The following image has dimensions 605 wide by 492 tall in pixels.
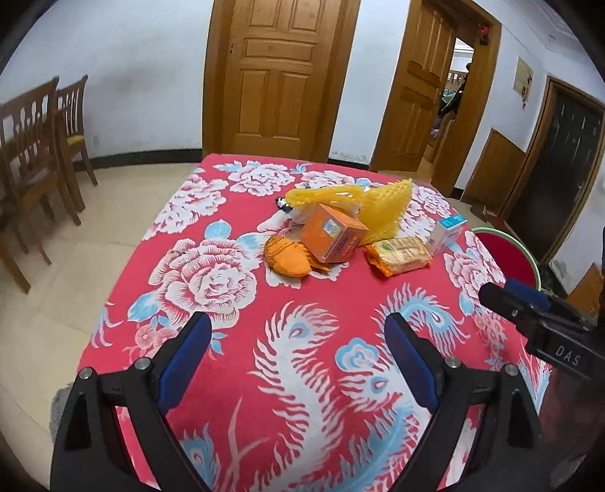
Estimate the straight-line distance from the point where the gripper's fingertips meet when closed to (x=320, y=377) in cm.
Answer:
6.7

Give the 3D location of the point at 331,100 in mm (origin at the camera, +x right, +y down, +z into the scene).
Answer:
(222, -1051, 1371)

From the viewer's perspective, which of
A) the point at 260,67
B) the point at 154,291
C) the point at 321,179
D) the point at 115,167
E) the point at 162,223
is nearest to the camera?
the point at 154,291

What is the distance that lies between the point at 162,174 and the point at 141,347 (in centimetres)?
170.3

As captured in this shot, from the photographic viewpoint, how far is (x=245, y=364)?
15.5 centimetres

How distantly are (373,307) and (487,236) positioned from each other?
0.485 m

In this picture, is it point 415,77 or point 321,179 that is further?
point 415,77

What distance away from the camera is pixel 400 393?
0.148m

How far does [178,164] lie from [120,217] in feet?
2.376

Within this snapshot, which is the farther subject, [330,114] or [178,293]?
[330,114]

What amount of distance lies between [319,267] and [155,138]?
1890 millimetres

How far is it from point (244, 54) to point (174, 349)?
1923 millimetres

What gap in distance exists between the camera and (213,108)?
4.453ft

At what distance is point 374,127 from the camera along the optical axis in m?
1.516

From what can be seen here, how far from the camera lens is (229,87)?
1.404 metres

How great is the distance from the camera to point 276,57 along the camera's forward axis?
127.2cm

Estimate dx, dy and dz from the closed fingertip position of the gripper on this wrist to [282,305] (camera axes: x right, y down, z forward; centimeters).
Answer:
(-1.5, 1.3, 7.1)

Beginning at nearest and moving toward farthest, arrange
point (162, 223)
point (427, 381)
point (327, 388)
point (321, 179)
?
point (427, 381) < point (327, 388) < point (162, 223) < point (321, 179)

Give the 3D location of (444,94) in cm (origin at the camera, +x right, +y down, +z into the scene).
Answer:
(225.8, -244.4, 249.6)

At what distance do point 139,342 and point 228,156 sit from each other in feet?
1.312

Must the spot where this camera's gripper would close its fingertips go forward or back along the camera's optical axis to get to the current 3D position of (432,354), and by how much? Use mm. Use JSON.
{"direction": "back", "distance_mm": 57}

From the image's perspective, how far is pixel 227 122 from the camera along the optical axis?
1609 mm

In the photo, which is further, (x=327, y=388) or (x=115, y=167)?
(x=115, y=167)

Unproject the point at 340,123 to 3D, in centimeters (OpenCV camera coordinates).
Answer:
(29.5, -92.6, 150.1)

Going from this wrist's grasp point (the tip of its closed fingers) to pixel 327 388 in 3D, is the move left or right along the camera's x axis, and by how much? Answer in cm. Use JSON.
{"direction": "right", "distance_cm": 2.1}

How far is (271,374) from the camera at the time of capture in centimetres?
15.2

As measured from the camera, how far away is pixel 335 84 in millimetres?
1290
